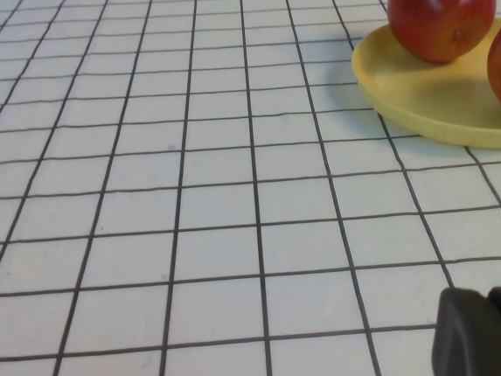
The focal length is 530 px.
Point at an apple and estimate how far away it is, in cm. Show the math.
Location: (438, 30)
Edge pixels: (392, 31), (488, 31)
Size in the image = 488 - 392 = 96 px
Real size ≈ 7.4 cm
Depth = focal length × real size / size in the image = 530 × 7.4 / 96 = 40.9 cm
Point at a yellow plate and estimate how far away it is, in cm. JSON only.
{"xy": [446, 103], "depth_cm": 40.5}
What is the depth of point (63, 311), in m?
0.276
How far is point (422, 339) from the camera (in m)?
0.256
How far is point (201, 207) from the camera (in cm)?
33.1
